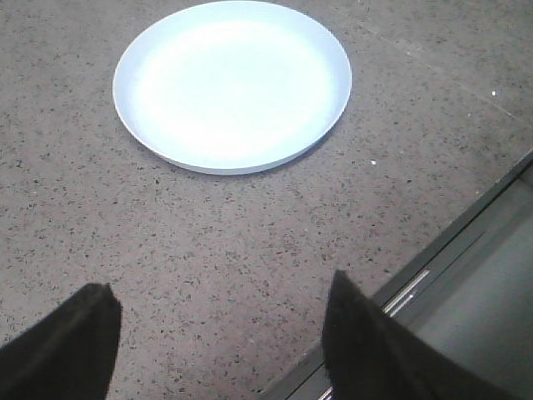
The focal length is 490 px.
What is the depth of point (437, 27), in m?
0.423
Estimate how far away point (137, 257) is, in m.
0.320
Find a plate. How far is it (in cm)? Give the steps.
Location: (228, 88)
Opposite edges: (112, 87), (350, 87)
Apparent size = 350 − 112 = 238 px
True size ≈ 18.2 cm
Depth = focal length × true size ÷ apparent size = 490 × 18.2 ÷ 238 = 37.5 cm
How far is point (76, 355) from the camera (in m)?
0.093
